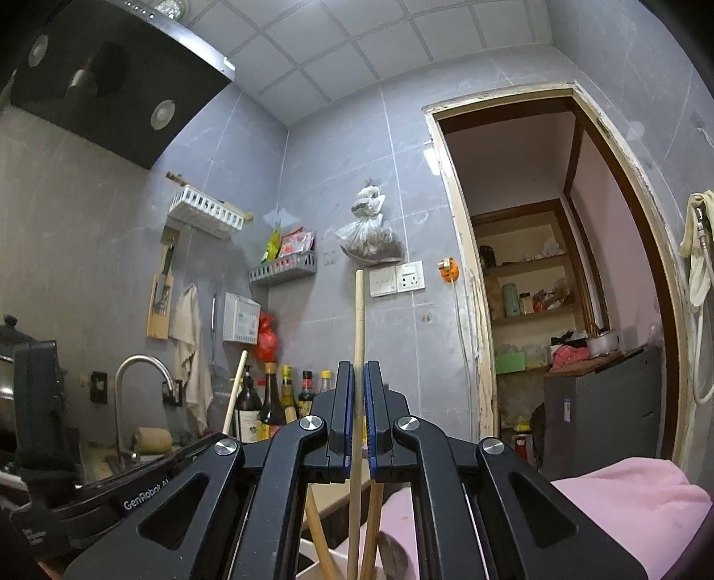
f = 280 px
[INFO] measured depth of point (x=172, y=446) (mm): 545
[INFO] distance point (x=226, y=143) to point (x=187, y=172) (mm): 281
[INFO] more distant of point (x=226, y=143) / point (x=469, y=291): point (x=226, y=143)
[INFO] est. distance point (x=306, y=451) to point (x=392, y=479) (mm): 27
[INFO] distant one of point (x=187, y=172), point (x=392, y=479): point (x=187, y=172)
